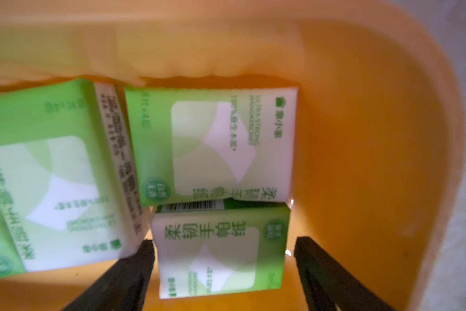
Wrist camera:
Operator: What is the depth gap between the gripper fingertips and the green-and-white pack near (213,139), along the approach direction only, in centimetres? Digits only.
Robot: 1.1
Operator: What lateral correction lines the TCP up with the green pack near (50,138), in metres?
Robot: left 0.067
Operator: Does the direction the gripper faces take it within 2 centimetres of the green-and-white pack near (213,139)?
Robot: No.
